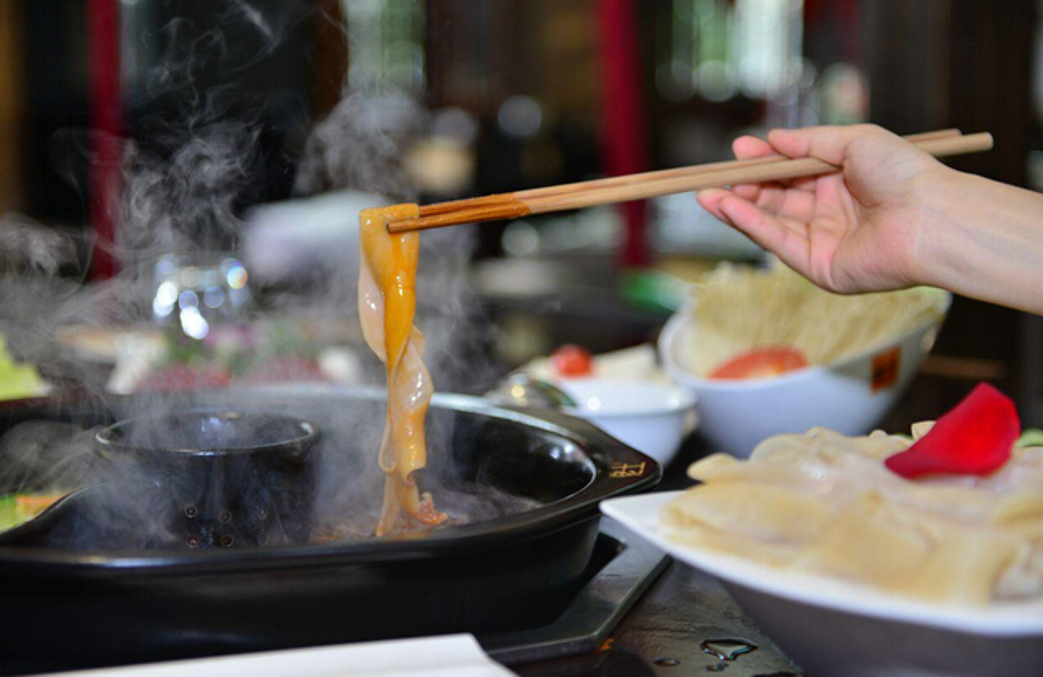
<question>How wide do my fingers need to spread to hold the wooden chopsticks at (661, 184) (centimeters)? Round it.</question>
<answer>1</answer>
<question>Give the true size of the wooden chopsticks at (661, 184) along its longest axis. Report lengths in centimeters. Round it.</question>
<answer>28</answer>
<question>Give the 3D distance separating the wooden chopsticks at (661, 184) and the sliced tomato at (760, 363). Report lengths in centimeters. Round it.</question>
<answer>24</answer>
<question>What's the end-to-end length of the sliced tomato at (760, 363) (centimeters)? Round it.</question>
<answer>6</answer>
